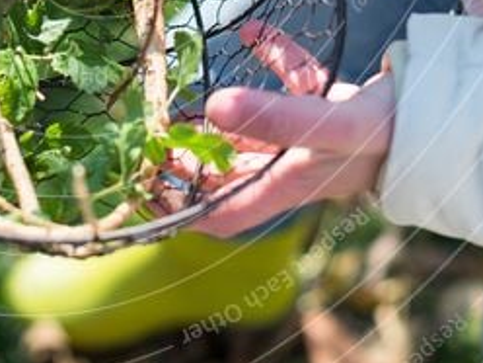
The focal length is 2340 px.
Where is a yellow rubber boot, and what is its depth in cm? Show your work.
Location: (160, 287)
Edges: (8, 303), (297, 272)
Size in the image = sqrt((297 - 8)^2 + (303 - 272)^2) = 291 px
Physical size: about 18.8 cm
Depth = focal length * physical size / size in the image = 2340 * 18.8 / 291 = 151.2 cm
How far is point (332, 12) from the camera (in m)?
1.208
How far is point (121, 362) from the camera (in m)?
1.549
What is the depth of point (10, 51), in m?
1.026
